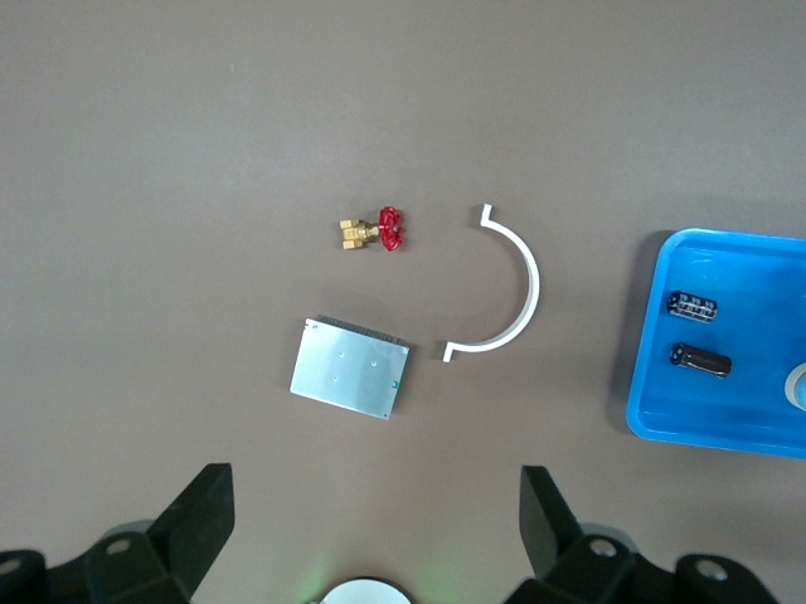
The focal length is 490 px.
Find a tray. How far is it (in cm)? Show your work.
Position in the image: (753, 273)
Edges: (714, 446), (739, 232)
Apparent span = sqrt((739 - 714)^2 + (446 - 232)^2) = 215 px
Actual span: about 26.3 cm
Distance from the camera = focal length * actual span / apparent span = 490 * 26.3 / 215 = 59.9 cm
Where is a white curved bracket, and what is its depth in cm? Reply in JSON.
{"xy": [530, 305], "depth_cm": 59.1}
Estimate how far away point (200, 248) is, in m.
0.623
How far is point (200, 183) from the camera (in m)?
0.608
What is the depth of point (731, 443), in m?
0.599
